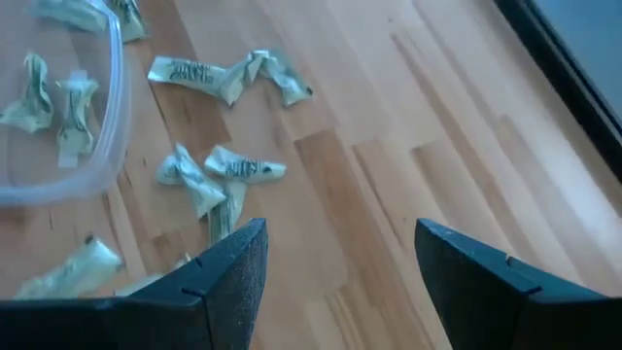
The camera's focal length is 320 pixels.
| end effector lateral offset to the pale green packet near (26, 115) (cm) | left by 22.3 |
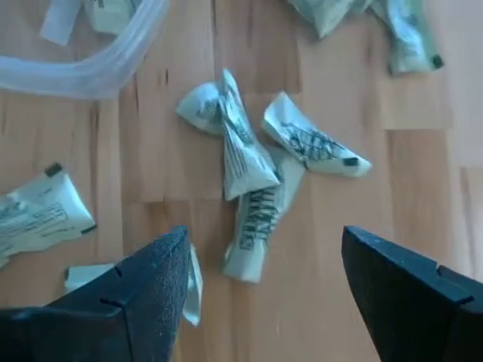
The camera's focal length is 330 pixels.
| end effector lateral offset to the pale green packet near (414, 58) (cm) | right by 8.3 |
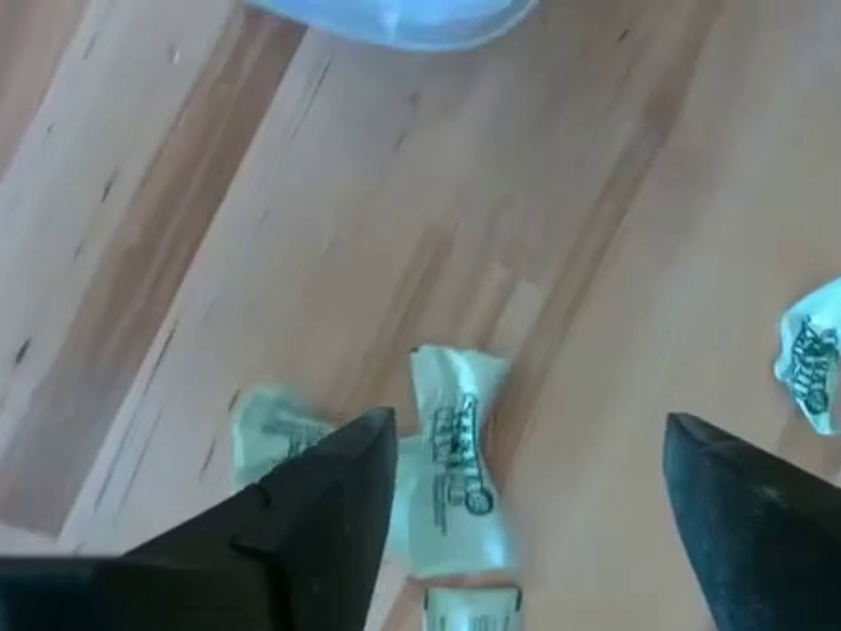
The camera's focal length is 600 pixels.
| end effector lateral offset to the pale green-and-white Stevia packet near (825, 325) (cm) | right by 9.5 |
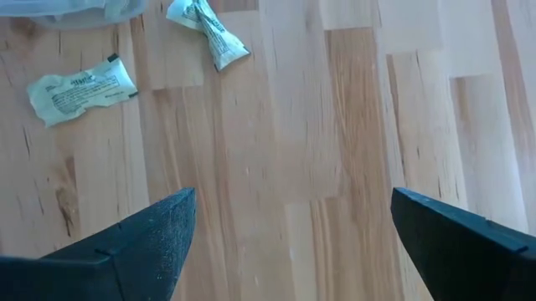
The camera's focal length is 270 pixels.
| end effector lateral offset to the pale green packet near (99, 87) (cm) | left by 12.0 |
